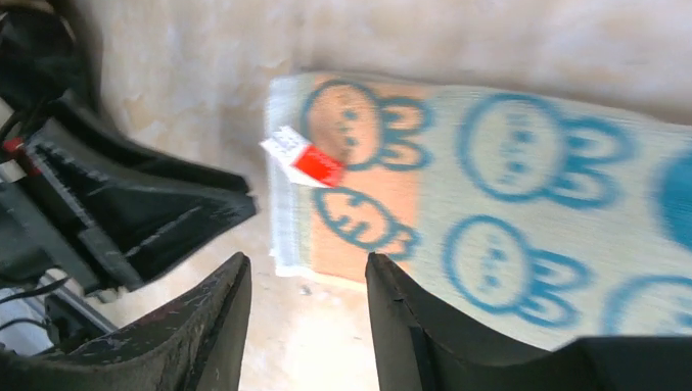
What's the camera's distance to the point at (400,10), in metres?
0.227 m
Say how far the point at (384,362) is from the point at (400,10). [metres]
0.179 m
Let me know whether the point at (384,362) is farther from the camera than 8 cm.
Yes
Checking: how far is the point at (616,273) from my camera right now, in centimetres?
18.9 cm
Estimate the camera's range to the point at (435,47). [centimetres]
22.3 cm
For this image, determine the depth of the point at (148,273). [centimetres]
24.1 cm
